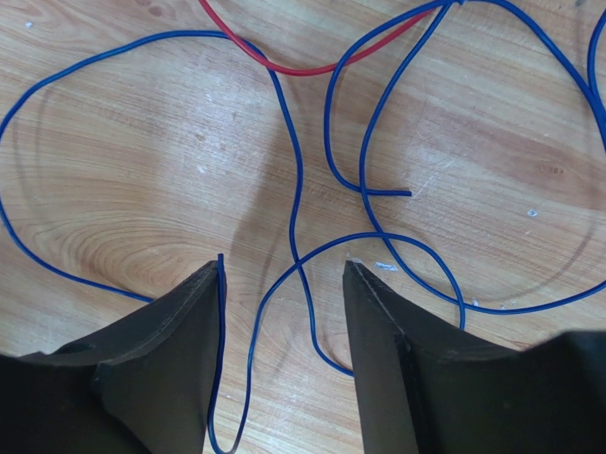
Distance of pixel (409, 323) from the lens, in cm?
8.9

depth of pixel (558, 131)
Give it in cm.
13.4

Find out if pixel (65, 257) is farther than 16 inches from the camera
No

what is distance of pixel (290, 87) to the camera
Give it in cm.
13.5

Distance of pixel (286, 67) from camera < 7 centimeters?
No

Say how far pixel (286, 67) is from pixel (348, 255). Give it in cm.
7.2

